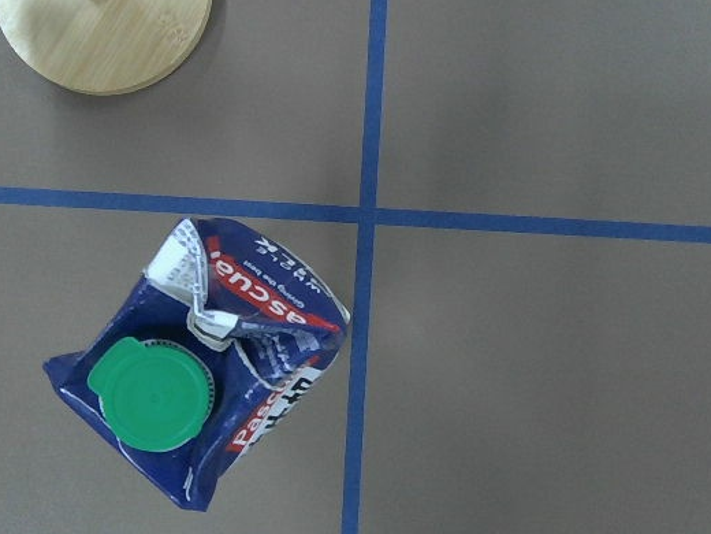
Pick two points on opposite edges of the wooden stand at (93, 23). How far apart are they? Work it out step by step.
Physical span ≈ 12.1 cm
Endpoints: (0, 23), (205, 23)
Apparent span = 205 − 0 = 205 px
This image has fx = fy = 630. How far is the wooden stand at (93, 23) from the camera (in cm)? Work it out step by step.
Distance from the camera = focal length × physical span / apparent span = 630 × 12.1 / 205 = 37.2 cm
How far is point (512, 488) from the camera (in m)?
0.387
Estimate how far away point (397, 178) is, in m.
0.385
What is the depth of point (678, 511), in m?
0.387
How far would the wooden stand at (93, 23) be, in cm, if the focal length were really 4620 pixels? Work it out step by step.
Distance from the camera = focal length × physical span / apparent span = 4620 × 12.1 / 205 = 272.7 cm
